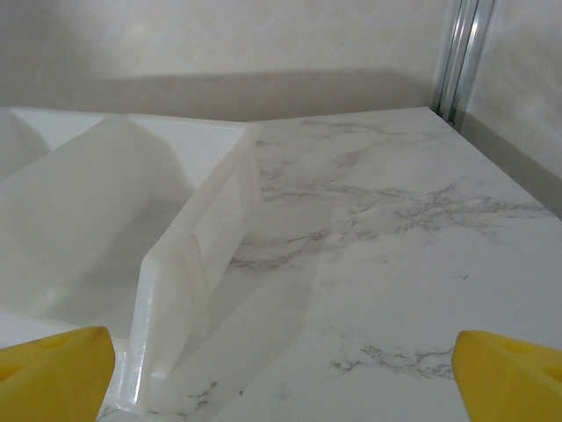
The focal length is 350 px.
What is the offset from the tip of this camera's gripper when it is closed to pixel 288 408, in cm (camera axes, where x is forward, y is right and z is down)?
(7.8, 0.3, 6.1)

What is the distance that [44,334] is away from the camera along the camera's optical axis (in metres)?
0.17

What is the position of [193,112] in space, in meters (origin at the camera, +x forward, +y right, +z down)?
(0.467, -0.118, -0.136)

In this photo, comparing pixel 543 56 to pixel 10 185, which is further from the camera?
pixel 543 56

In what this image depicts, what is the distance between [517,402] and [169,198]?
0.934 feet

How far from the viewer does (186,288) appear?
17.3 centimetres

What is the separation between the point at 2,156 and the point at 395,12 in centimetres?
44.0

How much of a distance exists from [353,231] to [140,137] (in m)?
0.19

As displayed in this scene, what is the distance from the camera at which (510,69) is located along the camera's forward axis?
1.238 ft

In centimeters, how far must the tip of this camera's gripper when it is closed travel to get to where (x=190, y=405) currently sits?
11.2

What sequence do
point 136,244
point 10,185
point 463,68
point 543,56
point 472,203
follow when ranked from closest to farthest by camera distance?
point 10,185, point 136,244, point 472,203, point 543,56, point 463,68

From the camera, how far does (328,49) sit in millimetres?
435

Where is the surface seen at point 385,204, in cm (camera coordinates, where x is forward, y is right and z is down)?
(30.0, 9.1, -0.8)

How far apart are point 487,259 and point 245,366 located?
0.599 feet

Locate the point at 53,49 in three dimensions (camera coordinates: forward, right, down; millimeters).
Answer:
(398, -265, -191)

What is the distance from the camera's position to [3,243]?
7.52 inches

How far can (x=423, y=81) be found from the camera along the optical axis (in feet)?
1.55

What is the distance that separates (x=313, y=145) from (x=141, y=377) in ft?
0.98

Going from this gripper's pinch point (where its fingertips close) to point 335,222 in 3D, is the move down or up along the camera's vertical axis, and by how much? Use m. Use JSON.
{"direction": "up", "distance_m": 0.029}

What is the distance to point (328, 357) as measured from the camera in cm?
19.1

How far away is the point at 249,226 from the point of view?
0.28m

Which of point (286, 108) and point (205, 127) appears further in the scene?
point (286, 108)

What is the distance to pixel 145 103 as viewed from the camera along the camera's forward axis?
452 mm

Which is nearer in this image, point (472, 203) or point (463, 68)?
point (472, 203)

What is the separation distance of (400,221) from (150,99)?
353 millimetres

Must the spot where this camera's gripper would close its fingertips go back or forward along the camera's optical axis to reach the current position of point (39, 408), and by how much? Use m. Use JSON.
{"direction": "back", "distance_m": 0.025}

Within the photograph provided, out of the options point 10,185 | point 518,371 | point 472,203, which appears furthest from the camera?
point 472,203
